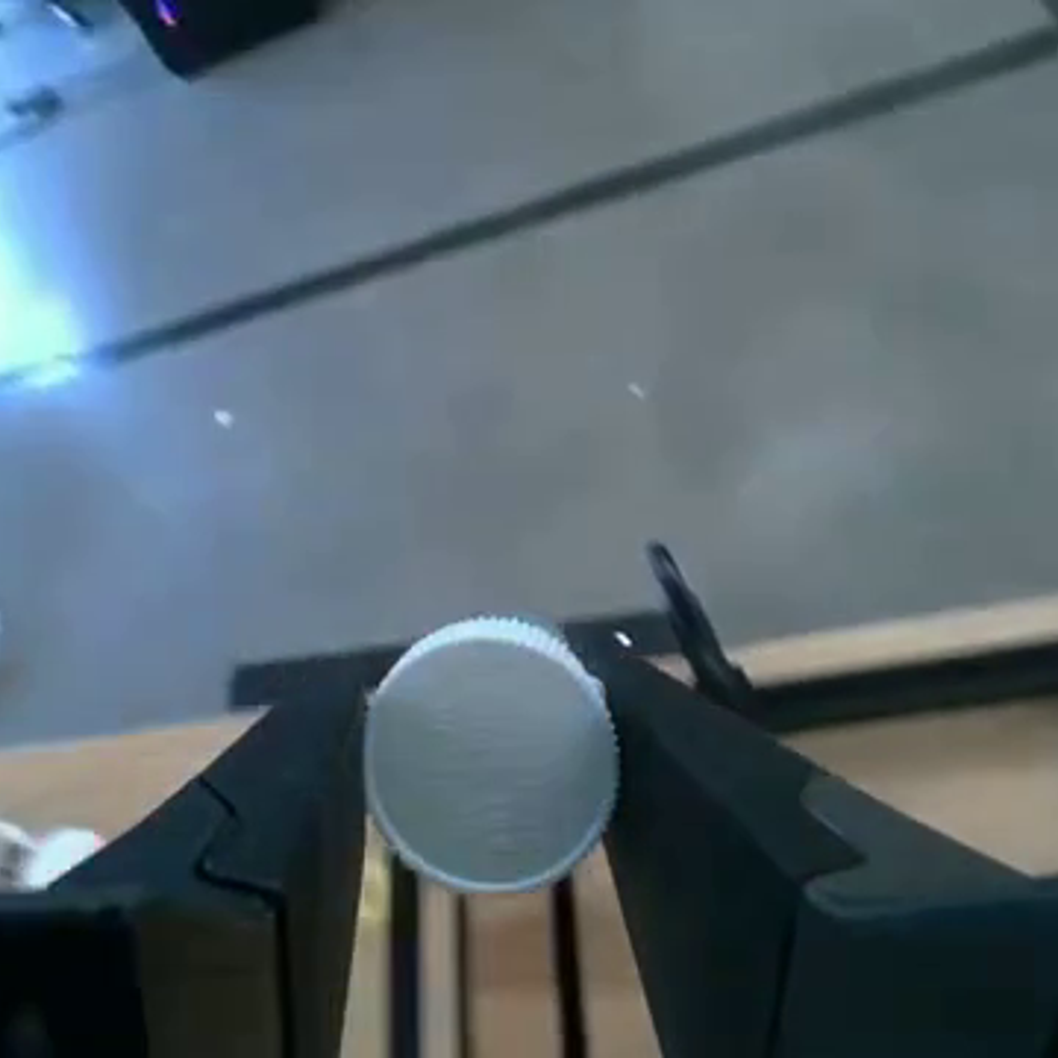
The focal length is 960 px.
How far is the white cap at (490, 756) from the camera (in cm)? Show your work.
Real span ≈ 2.7 cm
Opposite edges: (490, 618), (490, 891)
Span in pixels = 891 - 618 = 273 px
Distance = focal length · real span / span in pixels = 960 · 2.7 / 273 = 9.5 cm
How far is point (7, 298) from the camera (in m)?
2.51
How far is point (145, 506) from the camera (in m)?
1.92
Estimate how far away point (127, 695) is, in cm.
169.9
